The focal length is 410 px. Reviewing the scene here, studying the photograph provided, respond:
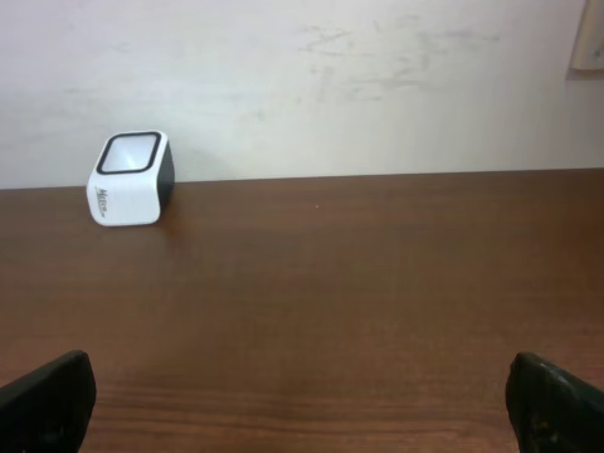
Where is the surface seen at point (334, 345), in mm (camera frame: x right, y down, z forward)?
(26, 95, 328)

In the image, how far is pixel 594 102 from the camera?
1.875 ft

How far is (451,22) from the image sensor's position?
20.65 inches

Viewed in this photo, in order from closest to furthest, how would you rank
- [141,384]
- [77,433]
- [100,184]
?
[77,433] < [141,384] < [100,184]

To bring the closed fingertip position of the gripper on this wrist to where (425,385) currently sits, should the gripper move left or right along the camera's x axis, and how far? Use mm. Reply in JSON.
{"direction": "right", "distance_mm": 90}

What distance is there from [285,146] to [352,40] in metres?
0.17

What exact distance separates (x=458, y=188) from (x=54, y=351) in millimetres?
515

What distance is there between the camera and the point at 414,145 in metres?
0.61

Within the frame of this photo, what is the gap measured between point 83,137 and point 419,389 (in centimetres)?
58.2

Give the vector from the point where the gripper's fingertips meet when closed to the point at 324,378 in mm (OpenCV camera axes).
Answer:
(18, 77, 206)

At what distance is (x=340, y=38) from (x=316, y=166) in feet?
0.60

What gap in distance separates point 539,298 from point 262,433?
10.59 inches

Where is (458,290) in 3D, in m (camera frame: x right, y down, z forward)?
(0.146, 0.059, 0.382)

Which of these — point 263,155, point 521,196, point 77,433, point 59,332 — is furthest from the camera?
point 263,155

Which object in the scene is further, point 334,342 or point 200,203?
point 200,203

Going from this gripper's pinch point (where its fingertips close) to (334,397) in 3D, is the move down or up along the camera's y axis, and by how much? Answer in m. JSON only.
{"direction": "down", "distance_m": 0.084}

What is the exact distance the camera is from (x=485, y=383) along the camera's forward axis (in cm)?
29.0

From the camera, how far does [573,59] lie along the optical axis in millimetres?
544

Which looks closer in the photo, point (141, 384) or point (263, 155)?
point (141, 384)

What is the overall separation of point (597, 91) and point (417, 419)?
21.39 inches

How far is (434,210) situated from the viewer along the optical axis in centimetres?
52.0

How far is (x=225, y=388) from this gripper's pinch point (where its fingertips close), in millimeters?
223

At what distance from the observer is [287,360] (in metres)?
0.32

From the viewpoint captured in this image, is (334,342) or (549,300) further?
(549,300)

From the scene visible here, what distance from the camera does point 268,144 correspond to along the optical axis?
0.61m

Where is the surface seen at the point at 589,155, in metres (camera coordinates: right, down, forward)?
(0.427, -0.106, 0.609)

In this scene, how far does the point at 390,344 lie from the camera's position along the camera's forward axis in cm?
32.7
